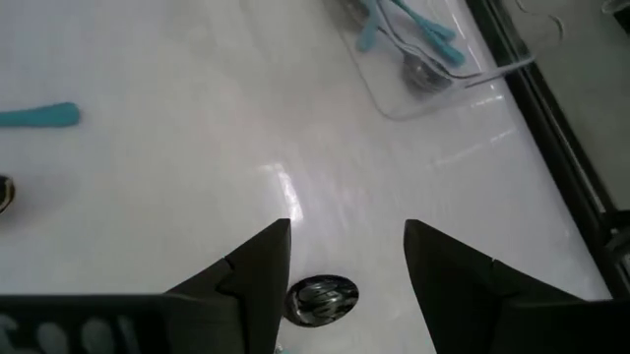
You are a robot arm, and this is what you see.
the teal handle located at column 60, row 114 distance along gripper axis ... 17.5 cm
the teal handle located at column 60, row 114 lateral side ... Left
